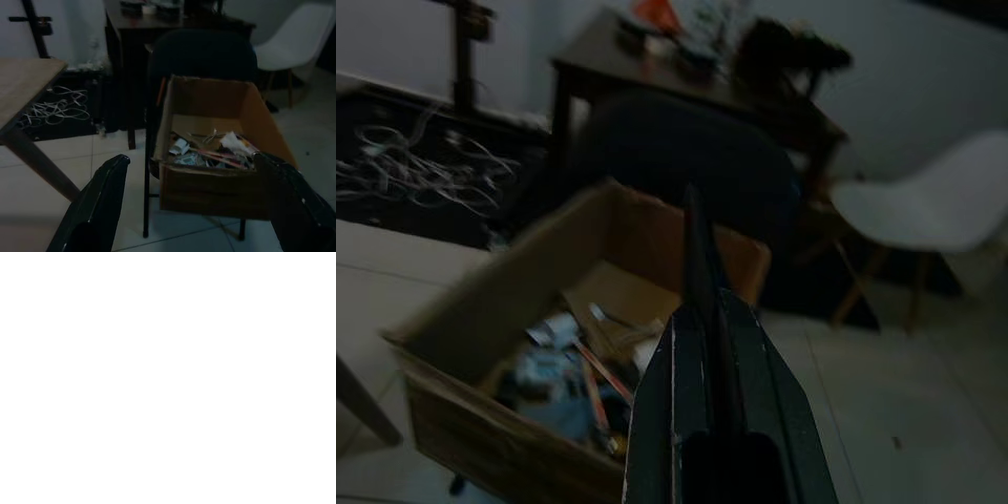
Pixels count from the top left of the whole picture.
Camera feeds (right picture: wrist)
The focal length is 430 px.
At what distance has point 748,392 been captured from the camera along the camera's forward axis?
0.234 feet

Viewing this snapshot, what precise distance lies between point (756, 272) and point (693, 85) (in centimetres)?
47.0

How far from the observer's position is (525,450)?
37.8cm

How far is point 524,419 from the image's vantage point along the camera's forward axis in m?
0.358

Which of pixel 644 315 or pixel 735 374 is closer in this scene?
pixel 735 374

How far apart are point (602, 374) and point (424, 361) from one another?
224 mm

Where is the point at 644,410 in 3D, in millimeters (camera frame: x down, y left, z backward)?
(28, 5, -73)

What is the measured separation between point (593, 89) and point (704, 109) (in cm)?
26.3

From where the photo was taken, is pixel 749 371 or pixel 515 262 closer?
pixel 749 371

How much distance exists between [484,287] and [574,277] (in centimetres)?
24.1

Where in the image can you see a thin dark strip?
(693, 239)

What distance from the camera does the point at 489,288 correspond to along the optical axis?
1.573ft

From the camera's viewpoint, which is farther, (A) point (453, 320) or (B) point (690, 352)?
(A) point (453, 320)

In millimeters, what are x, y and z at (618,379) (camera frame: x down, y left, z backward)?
(167, 67, -533)

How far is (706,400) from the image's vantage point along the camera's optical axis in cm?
7.2

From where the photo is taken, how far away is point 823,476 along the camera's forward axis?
0.208 feet

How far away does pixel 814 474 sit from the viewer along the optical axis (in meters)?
0.063

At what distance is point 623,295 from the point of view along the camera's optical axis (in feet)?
2.413
